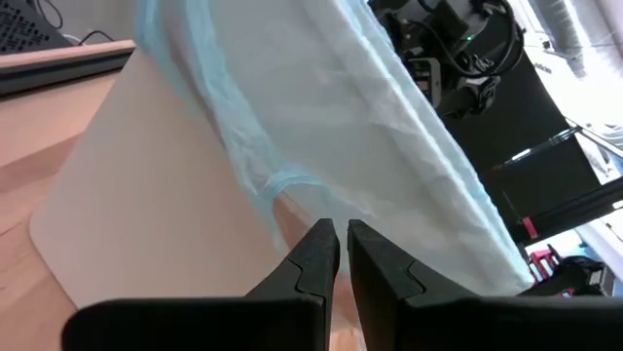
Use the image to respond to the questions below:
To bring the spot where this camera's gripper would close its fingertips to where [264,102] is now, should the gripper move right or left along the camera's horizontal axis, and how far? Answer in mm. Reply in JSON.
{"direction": "left", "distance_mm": 31}

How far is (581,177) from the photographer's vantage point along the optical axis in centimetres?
202.5

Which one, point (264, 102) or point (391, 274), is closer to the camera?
point (391, 274)

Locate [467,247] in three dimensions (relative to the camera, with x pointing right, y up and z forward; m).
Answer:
(0.057, -0.025, 0.117)

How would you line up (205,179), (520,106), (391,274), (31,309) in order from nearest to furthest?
1. (391,274)
2. (205,179)
3. (31,309)
4. (520,106)

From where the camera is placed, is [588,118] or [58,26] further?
[588,118]

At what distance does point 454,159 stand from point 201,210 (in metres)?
0.129

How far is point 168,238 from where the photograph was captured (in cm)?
18.8

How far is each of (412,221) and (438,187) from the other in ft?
0.056

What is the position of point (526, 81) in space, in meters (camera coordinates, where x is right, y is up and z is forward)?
(1.397, 0.641, 2.055)

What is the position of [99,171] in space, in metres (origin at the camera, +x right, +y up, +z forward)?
(-0.134, 0.005, 0.195)

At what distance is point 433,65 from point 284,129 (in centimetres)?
27.3

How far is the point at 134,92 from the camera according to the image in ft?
0.556

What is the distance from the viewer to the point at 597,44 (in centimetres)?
315.3

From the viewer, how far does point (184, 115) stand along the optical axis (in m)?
0.160

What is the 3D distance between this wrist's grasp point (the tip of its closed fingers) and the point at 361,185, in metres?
0.027

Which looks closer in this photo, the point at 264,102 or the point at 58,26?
the point at 264,102

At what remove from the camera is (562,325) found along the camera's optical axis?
3.6 centimetres

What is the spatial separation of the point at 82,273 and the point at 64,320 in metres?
0.042

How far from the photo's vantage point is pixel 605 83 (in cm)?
310.8

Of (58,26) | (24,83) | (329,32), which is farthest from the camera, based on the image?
(58,26)

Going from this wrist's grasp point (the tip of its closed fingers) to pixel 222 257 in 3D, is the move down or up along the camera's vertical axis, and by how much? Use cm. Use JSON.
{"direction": "down", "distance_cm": 2.5}

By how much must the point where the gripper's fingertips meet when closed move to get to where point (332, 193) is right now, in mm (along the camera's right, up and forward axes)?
(-2, 13, 23)

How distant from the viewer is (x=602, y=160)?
9.739 ft

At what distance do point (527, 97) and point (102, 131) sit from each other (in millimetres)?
2484

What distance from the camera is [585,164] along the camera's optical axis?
2019 millimetres

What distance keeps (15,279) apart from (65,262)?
3.3cm
